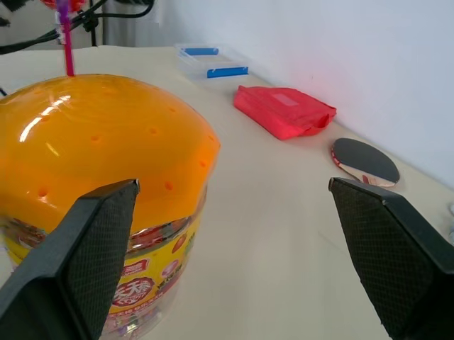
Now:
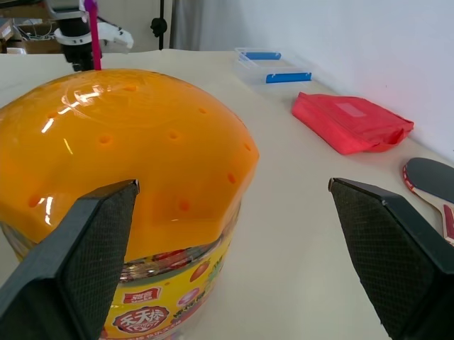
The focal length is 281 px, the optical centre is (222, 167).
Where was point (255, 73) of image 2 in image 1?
[196, 68]
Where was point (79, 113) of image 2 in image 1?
[69, 116]
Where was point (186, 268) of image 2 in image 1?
[169, 240]
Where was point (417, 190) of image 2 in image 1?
[343, 165]
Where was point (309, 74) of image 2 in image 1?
[246, 68]
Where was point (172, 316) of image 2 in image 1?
[156, 287]
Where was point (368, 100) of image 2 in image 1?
[299, 90]
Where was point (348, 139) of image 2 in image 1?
[285, 126]
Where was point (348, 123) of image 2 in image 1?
[284, 112]
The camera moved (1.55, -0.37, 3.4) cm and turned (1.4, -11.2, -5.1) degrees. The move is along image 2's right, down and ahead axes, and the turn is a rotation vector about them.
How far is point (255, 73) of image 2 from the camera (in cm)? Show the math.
Same point in image 1: (196, 68)
Lens distortion: small
With the camera's turn undone = (196, 68) rotated by (-1.4, 11.2, 5.1) degrees = (260, 76)
Parallax in x = 260 − 255 = 5 px, too small to triangulate
Depth ≈ 65.4 cm
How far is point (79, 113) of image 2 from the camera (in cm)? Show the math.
Same point in image 1: (69, 116)
Lens distortion: small
With the camera's turn undone = (69, 116) rotated by (-1.4, 11.2, 5.1) degrees = (139, 117)
Parallax in x = 139 − 79 = 60 px
Pixels from centre = 139 − 222 = -83 px
Depth = (focal length × move right − pixels from centre × move ahead) ÷ parallax = (281 × 1.55 − (-83) × 3.4) ÷ 60 = (435.55 − (-282.2)) ÷ 60 = 717.75 ÷ 60 = 12.0 cm
